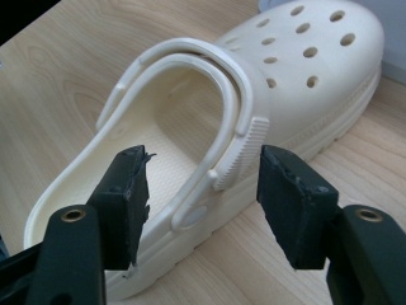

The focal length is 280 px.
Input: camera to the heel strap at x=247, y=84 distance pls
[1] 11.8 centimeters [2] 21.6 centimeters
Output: [1] 11.8 centimeters
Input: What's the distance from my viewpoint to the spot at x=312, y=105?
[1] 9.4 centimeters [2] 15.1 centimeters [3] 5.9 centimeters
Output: [2] 15.1 centimeters
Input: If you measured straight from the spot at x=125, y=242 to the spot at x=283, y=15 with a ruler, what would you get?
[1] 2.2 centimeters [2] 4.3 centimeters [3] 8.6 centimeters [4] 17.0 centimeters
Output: [4] 17.0 centimeters
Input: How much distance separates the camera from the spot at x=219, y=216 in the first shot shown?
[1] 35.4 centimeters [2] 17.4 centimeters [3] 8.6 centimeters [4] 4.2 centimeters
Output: [2] 17.4 centimeters
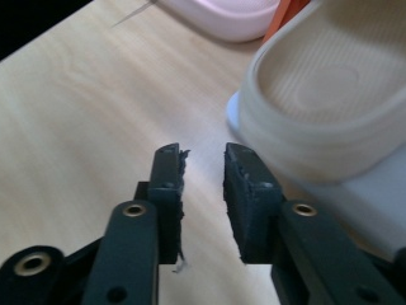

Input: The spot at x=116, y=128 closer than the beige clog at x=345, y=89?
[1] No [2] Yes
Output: [1] No
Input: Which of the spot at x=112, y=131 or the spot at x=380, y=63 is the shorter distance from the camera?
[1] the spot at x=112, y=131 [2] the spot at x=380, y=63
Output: [2] the spot at x=380, y=63
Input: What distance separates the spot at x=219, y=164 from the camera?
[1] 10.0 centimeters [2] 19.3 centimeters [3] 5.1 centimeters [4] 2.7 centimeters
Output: [2] 19.3 centimeters
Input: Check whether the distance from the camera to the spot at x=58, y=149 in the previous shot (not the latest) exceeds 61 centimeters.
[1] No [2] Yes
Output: [1] No
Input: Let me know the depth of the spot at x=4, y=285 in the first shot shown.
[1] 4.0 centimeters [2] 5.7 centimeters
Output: [2] 5.7 centimeters
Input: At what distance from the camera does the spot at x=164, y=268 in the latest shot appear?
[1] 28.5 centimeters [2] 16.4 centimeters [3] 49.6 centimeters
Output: [2] 16.4 centimeters
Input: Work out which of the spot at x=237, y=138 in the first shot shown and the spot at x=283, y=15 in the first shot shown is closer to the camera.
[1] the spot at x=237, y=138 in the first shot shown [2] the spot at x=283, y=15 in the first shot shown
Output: [1] the spot at x=237, y=138 in the first shot shown
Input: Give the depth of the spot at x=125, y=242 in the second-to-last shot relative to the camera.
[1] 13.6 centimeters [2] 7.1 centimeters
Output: [2] 7.1 centimeters
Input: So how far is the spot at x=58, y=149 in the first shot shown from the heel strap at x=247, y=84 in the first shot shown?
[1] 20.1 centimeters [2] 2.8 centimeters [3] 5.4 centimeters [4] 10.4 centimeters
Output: [1] 20.1 centimeters
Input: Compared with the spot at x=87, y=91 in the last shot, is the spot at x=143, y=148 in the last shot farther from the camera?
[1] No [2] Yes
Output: [1] No
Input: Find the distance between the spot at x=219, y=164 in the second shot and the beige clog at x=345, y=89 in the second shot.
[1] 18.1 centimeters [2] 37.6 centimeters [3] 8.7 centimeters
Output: [3] 8.7 centimeters
